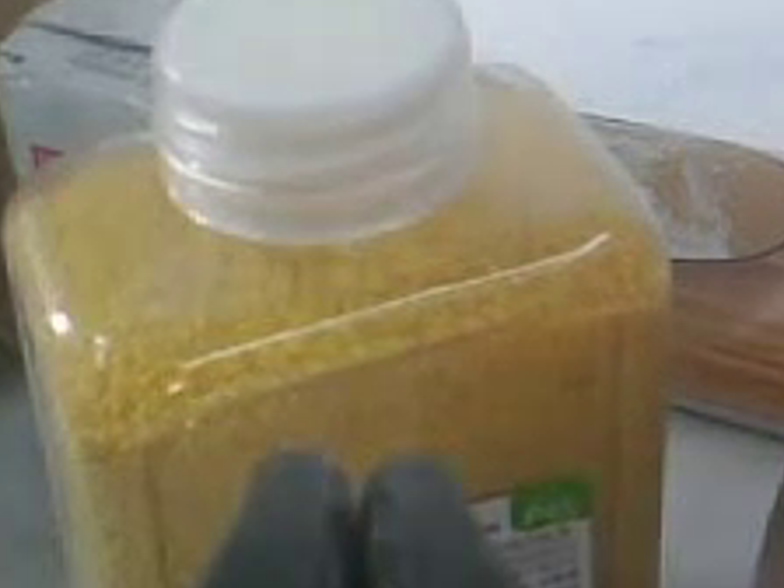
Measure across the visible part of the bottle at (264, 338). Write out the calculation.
Actual size: about 8.4 cm
Endpoints: (19, 330), (663, 351)
Apparent size = sqrt((663 - 19)^2 + (351 - 330)^2) = 644 px
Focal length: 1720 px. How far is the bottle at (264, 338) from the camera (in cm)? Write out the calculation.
Distance from the camera = focal length * actual size / apparent size = 1720 * 8.4 / 644 = 22.4 cm
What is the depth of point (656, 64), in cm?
50.3
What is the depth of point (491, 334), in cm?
21.7
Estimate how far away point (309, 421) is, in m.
0.215
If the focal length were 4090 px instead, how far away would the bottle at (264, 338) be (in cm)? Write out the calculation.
Distance from the camera = focal length * actual size / apparent size = 4090 * 8.4 / 644 = 53.3 cm
